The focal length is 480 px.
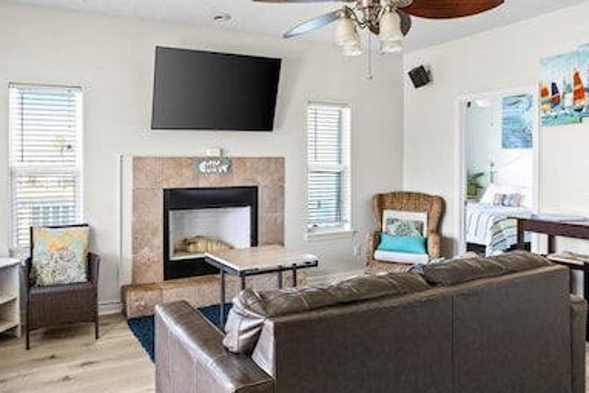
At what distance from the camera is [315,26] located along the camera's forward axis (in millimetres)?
2672

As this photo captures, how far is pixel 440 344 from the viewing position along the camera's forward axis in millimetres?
2190

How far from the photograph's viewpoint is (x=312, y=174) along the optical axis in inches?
214

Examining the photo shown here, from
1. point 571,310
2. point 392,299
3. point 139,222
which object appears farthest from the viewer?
point 139,222

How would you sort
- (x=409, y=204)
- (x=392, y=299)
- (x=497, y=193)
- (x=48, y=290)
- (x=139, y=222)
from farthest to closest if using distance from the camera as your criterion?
(x=497, y=193), (x=409, y=204), (x=139, y=222), (x=48, y=290), (x=392, y=299)

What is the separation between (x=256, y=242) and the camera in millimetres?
4948

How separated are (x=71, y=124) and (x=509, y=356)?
11.8 feet

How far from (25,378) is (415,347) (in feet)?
7.91

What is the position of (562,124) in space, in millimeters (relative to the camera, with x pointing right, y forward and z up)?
(2250, 4439, 636)

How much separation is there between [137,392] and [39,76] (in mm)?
2666

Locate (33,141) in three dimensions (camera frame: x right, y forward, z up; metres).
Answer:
(-2.24, 3.79, 0.47)

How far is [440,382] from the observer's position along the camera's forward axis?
2.21 meters

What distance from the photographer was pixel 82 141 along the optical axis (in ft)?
13.0

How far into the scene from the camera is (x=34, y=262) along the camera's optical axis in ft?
11.6

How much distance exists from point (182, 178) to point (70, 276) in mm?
1380

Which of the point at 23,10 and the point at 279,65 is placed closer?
the point at 23,10

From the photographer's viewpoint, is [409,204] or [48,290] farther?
[409,204]

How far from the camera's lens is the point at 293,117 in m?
5.17

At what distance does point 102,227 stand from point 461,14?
3.24 m

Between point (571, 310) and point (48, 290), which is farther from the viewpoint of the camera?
point (48, 290)

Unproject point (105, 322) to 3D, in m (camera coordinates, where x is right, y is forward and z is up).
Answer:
(-1.63, 3.95, -1.08)

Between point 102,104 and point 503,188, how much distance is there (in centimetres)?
597

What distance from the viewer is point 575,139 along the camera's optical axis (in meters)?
4.37
